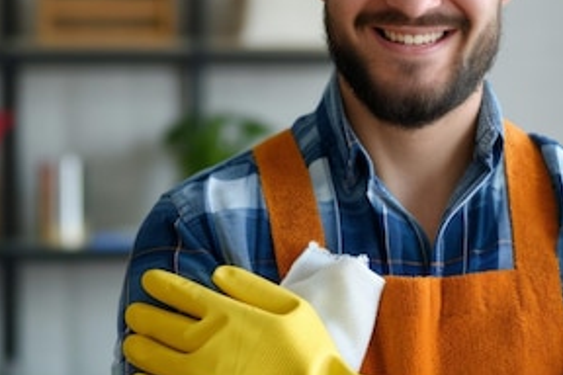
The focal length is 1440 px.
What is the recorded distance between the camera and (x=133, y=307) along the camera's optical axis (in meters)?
1.23

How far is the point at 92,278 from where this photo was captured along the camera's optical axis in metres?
4.25

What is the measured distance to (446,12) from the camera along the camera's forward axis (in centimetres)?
124

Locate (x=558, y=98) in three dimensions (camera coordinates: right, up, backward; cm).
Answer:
(83, 27, -428)

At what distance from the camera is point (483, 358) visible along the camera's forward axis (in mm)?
1225

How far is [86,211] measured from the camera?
4181mm

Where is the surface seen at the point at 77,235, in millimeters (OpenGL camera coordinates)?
(-563, -132, -3998)

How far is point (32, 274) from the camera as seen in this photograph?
426cm

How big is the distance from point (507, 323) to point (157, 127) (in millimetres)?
3058

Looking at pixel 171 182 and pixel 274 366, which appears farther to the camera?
pixel 171 182

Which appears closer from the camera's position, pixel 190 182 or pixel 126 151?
pixel 190 182

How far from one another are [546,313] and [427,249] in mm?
122

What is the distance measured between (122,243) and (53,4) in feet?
2.23

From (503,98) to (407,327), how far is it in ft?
10.3

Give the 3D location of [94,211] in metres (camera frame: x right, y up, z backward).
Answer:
(-0.54, -0.07, -4.23)

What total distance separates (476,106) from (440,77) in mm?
81

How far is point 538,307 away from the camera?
1240 mm

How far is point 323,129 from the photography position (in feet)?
4.36

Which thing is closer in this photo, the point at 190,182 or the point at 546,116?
the point at 190,182

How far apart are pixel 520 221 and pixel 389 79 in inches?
6.9

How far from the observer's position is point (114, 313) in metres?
4.16
